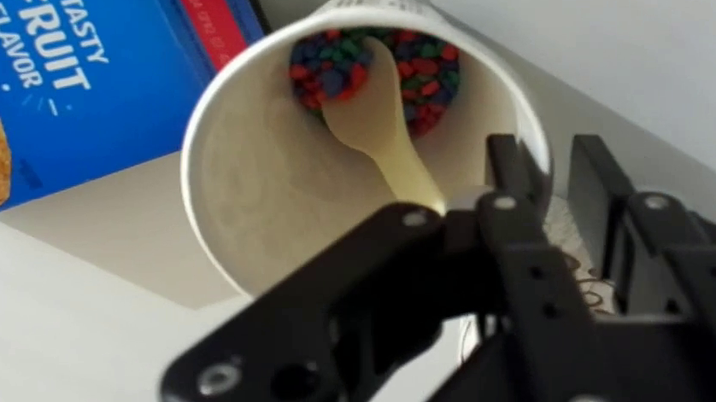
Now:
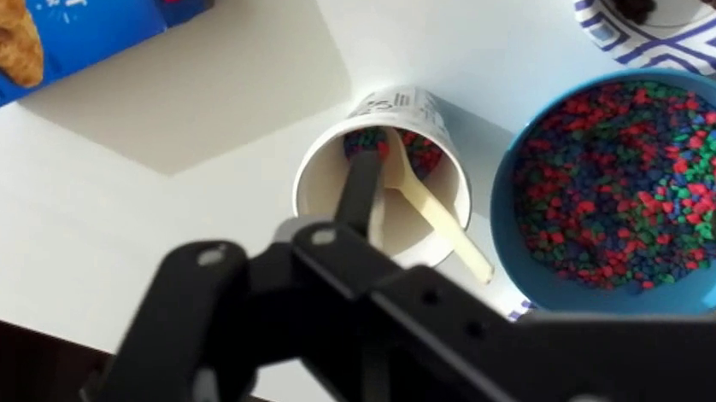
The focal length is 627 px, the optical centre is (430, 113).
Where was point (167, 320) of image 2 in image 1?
on the gripper
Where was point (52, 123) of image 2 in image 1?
[18, 232]
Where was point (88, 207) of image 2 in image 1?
[68, 345]
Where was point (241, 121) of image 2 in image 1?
hidden
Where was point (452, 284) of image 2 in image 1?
on the gripper
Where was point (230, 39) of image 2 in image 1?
hidden
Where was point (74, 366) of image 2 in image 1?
hidden
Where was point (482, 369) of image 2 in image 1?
on the gripper
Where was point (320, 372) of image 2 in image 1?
on the gripper
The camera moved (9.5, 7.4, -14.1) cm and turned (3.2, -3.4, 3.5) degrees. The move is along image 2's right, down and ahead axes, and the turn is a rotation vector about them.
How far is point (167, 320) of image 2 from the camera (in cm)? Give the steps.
In image 1: it moves with the camera, so can't triangulate
Estimated depth ≈ 9.2 cm
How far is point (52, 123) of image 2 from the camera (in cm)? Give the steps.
In image 1: (18, 232)
Lens distortion: small
With the camera's turn undone = (18, 232) rotated by (-3.2, 3.4, -3.5) degrees = (73, 287)
Disparity in y = 287 − 123 = 164 px
Pixels from centre = 287 − 113 = 174 px
Depth = (focal length × move down − pixels from centre × move ahead) / disparity = (627 × 7.4 − 174 × (-14.1)) / 164 = (4639.8 − (-2453.4)) / 164 = 7093.2 / 164 = 43.3 cm
